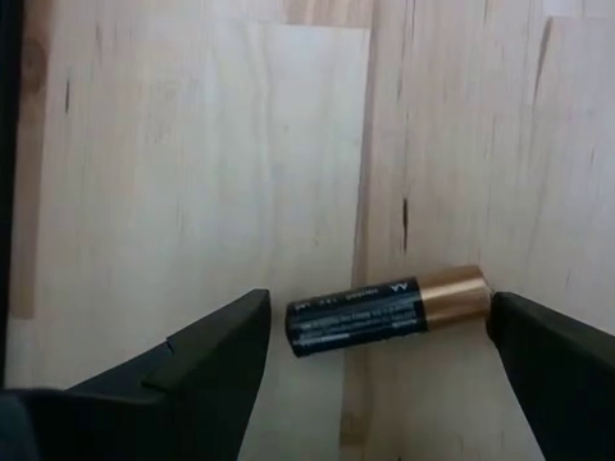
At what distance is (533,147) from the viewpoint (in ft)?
0.323

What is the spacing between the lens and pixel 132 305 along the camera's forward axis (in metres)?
0.113

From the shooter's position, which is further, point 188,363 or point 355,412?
point 355,412

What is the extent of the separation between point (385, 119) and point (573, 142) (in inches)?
1.85

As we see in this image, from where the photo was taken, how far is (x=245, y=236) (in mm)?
108

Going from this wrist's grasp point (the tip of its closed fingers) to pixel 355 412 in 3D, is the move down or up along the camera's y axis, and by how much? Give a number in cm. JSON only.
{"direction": "down", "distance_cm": 2.7}

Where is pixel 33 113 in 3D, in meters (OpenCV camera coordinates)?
(-0.072, -0.031, 0.116)

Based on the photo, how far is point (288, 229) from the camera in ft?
0.351

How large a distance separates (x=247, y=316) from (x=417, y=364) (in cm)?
4.6

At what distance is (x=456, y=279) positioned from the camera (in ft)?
0.311

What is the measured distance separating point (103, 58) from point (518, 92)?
0.350 ft

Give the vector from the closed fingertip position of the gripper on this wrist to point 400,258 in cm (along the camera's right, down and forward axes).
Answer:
(0.3, -1.3, -0.5)

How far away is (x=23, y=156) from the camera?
116 millimetres

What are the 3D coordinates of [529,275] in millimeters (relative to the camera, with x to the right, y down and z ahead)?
(56, 11, 99)

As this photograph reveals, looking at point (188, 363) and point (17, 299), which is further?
point (17, 299)

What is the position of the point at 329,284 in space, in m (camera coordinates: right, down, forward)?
(0.006, 0.014, 0.105)

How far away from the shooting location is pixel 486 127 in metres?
0.100

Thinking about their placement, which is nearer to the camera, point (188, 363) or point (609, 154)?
point (188, 363)

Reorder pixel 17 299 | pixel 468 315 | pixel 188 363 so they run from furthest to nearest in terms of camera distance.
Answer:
pixel 17 299, pixel 468 315, pixel 188 363

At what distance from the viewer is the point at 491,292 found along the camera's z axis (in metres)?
0.100

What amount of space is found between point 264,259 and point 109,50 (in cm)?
6.8

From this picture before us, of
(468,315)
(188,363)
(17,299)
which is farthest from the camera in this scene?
(17,299)

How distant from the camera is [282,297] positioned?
0.107 metres

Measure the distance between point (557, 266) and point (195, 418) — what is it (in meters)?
0.088

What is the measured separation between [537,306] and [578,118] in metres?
0.049

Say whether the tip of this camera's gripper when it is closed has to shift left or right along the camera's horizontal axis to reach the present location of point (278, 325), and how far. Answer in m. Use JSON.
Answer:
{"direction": "left", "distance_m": 0.027}

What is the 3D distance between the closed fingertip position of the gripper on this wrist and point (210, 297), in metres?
0.045
